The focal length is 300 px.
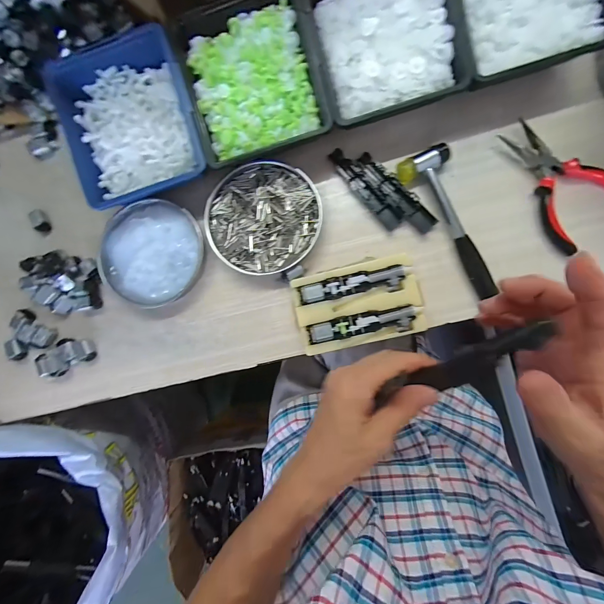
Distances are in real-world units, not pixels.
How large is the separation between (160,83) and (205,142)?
9.8 centimetres

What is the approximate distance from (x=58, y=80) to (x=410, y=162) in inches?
16.30

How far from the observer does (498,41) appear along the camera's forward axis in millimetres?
308

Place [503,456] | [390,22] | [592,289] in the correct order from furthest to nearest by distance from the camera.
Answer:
[503,456] > [390,22] > [592,289]

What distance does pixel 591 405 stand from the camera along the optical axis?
0.189 meters

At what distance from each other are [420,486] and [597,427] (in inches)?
7.51

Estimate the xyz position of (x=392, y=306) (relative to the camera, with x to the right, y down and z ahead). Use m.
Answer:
(0.102, 0.006, 0.332)

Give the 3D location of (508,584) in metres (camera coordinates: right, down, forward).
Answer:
(0.141, 0.194, 0.202)

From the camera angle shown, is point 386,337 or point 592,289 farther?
point 386,337

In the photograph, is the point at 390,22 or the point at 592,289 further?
the point at 390,22

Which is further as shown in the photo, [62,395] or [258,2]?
[62,395]

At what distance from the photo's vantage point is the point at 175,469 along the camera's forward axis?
663mm

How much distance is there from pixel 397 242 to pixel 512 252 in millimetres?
129

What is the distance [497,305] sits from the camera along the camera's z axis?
8.82 inches

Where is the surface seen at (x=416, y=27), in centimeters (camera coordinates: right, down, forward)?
(11.8, -28.4, 30.5)

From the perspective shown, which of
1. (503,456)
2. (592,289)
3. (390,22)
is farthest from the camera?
(503,456)

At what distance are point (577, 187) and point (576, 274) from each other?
0.234 metres

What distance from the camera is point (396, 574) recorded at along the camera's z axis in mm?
252

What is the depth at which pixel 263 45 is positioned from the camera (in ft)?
1.050

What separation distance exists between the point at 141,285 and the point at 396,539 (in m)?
0.392

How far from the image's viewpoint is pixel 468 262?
0.337 m

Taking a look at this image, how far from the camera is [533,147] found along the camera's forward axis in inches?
13.23

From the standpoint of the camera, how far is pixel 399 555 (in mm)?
278
